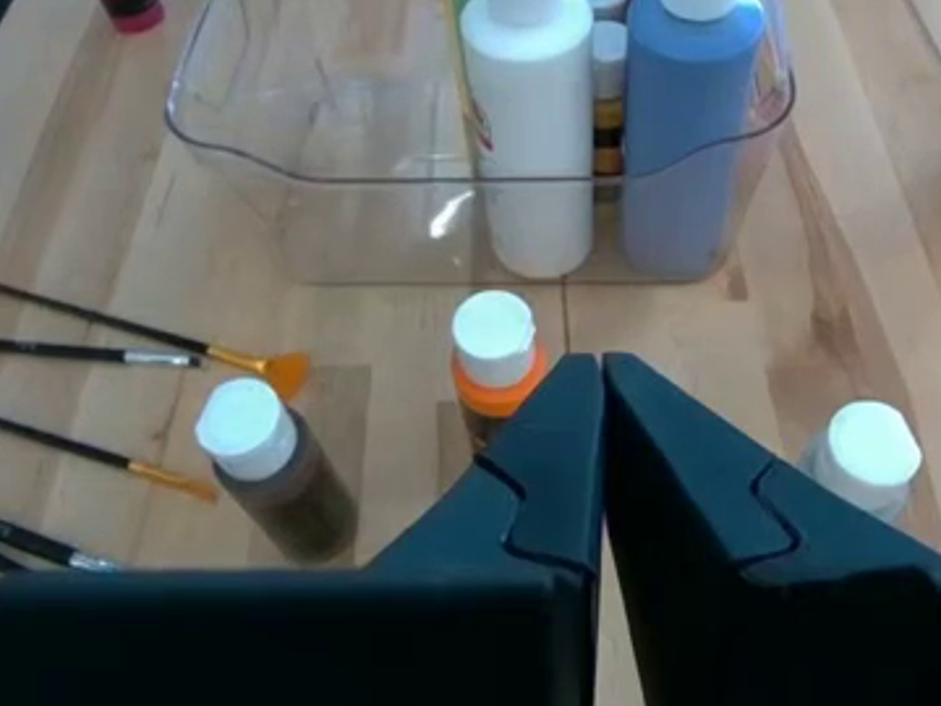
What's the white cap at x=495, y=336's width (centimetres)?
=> Best guess: 2.6 cm.
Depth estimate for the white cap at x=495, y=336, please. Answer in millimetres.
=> Roughly 275 mm.
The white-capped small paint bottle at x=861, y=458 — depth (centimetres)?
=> Roughly 24.4 cm from the viewpoint.
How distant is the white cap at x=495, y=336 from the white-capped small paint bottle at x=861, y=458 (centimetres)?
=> Looks like 11.7 cm.
